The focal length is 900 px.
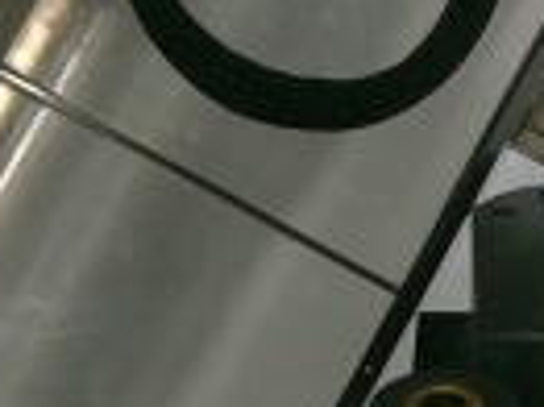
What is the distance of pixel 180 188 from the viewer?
14.4cm

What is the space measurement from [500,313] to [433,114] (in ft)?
0.20

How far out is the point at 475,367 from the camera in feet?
0.26

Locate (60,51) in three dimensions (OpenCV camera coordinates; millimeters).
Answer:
(-31, -23, 152)

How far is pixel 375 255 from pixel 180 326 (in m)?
0.03

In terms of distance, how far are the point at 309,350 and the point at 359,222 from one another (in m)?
0.02

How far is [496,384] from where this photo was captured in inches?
3.04

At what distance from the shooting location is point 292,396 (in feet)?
0.44

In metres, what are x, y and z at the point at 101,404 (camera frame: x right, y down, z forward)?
(-0.025, 0.030, 0.142)

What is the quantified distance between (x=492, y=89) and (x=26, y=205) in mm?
73

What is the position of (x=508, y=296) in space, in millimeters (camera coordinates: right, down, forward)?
(23, 9, 86)

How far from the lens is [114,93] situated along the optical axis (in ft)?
0.49

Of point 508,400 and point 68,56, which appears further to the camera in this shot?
point 68,56

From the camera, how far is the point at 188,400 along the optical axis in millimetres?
139

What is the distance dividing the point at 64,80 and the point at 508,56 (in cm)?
6.8

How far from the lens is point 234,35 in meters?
0.15

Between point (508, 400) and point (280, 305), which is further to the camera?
point (280, 305)

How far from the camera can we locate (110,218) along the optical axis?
0.480 feet

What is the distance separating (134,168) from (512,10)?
62 millimetres

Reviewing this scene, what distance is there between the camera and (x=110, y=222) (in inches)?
5.76
